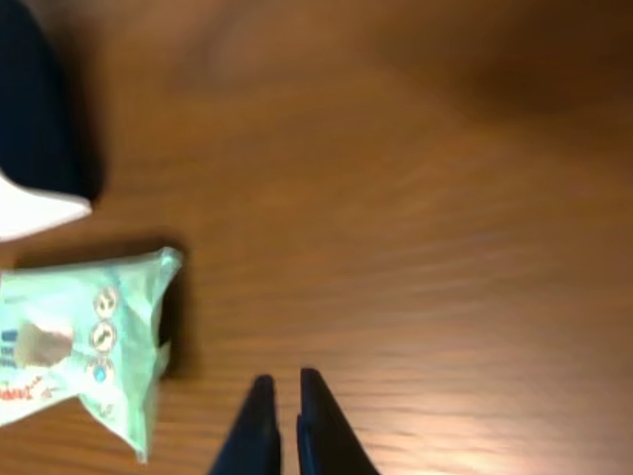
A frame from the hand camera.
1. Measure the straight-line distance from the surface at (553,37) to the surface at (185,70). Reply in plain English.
The 3D distance between the surface at (553,37) and the surface at (185,70) comes to 138 mm.
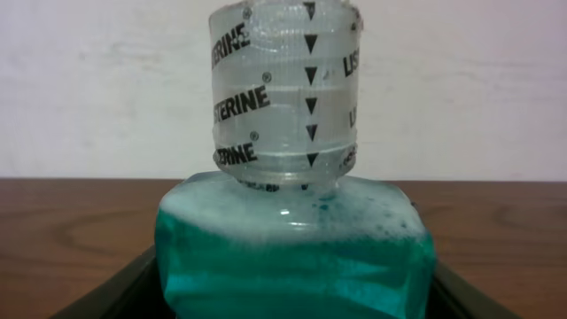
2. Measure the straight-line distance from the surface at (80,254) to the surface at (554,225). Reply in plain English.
The 3D distance between the surface at (80,254) and the surface at (554,225) comes to 463 mm.
